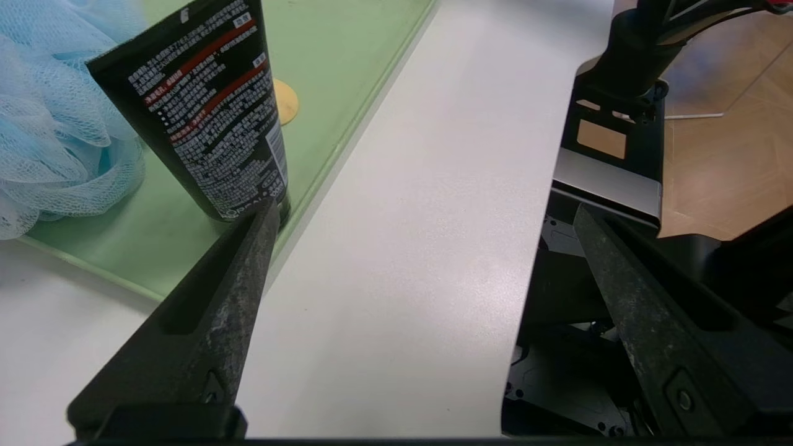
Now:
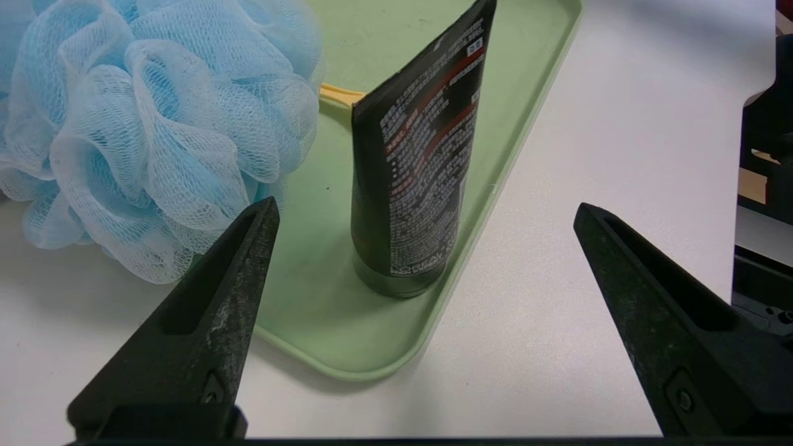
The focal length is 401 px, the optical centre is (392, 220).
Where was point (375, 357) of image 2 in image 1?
hidden
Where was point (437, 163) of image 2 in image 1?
[227, 117]
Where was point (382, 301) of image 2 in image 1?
hidden
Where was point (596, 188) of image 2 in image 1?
[438, 144]
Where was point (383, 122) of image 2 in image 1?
[132, 79]
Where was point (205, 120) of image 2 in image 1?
[21, 90]
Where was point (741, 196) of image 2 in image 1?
[598, 152]
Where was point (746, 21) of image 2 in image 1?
out of view
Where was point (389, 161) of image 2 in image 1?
[153, 111]
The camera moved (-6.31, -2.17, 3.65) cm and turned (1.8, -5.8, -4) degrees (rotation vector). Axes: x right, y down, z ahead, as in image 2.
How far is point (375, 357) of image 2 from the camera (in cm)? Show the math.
Match in image 1: hidden, so can't triangulate
Estimated depth ≈ 18.6 cm
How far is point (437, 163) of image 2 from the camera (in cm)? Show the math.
Match in image 1: (227, 117)
Lens distortion: small
Without the rotation = (227, 117) rotated by (-1.8, 5.8, 4) degrees = (280, 124)
Parallax in x = 280 − 437 = -157 px
Pixels from centre = 280 − 392 = -112 px
Depth = (focal length × move right − pixels from centre × move ahead) ÷ parallax = (401 × (-6.31) − (-112) × 3.65) ÷ (-157) = (-2530.31 − (-408.8)) ÷ (-157) = -2121.51 ÷ (-157) = 13.5 cm
